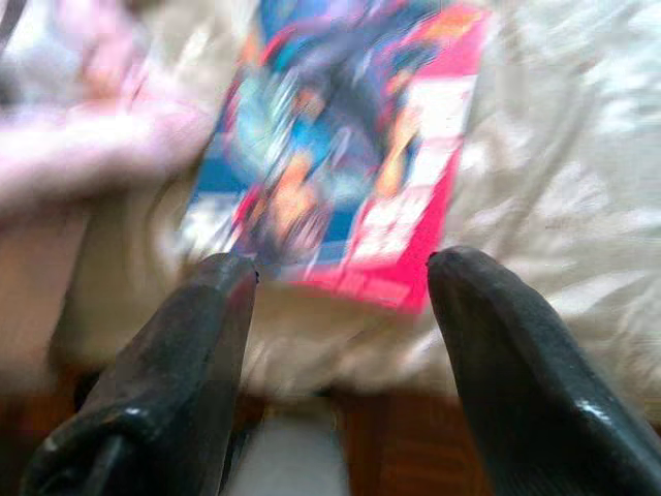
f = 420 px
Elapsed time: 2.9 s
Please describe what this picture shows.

Two dark gripper fingers are positioned in front of a colourful illustrated book or magazine lying on a wrinkled, pale, shiny fabric.

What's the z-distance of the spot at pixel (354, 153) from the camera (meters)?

Looks like 0.253 m.

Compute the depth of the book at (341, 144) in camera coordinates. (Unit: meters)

Its depth is about 0.253 m.

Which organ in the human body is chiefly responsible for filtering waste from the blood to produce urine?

The kidney filters waste from the blood to produce urine.

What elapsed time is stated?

The stated elapsed time is 2.9 seconds.

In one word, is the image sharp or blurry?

Blurry

